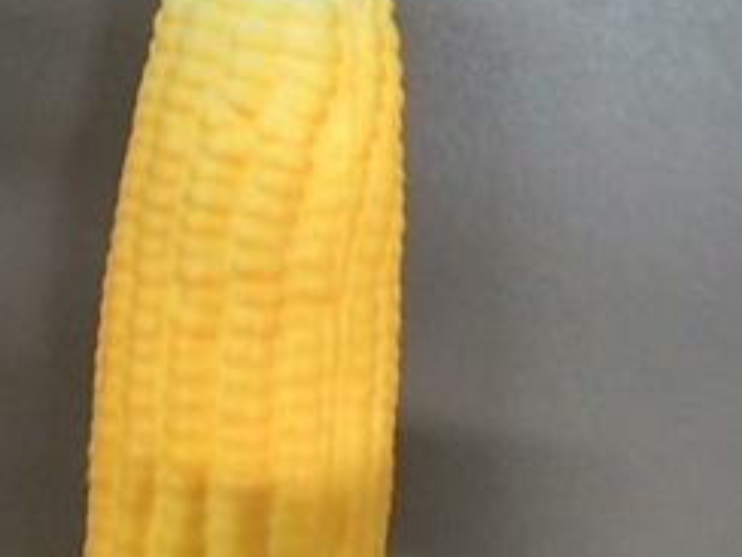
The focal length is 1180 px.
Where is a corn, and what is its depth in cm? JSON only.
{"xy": [247, 351], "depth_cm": 15.8}
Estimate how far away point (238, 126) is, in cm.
15.5
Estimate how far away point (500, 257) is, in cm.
19.8
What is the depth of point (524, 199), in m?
0.197
